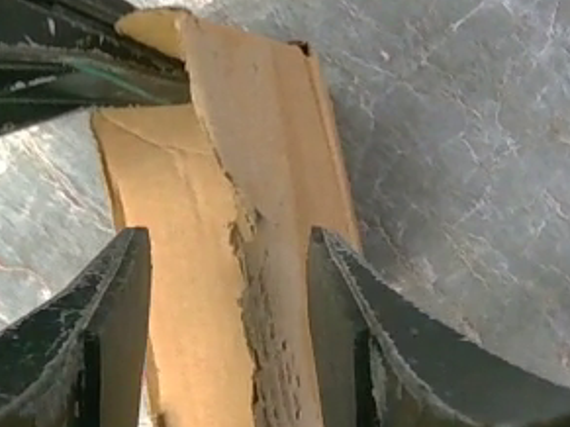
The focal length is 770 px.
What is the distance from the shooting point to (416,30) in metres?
0.29

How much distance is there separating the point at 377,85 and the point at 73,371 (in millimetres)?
227

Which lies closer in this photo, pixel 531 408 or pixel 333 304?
pixel 531 408

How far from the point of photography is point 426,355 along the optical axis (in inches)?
3.49

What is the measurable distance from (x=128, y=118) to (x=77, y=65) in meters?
0.04

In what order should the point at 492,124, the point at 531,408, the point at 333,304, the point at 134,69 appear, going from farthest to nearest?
the point at 492,124 → the point at 134,69 → the point at 333,304 → the point at 531,408

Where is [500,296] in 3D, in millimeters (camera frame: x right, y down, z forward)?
(81, 31, 297)

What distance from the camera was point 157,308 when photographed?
20.5cm

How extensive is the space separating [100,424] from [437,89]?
22.6 centimetres

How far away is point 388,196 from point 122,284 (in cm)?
19.6

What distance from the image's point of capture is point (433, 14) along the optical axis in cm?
28.9

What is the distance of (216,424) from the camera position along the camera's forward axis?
7.96 inches

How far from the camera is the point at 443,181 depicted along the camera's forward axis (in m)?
0.29

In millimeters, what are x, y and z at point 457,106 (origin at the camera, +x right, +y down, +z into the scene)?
(65, -41, 292)

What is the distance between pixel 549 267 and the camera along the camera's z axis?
0.29 metres

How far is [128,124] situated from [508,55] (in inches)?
6.10

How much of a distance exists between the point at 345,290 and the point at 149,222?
0.351ft

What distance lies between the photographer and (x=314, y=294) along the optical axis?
137 millimetres

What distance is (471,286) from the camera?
29.8 cm

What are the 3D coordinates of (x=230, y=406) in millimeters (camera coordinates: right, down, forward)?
(-15, 50, 202)

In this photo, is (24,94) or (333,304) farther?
(24,94)

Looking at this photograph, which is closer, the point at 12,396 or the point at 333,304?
the point at 12,396

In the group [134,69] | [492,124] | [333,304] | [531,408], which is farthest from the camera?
[492,124]
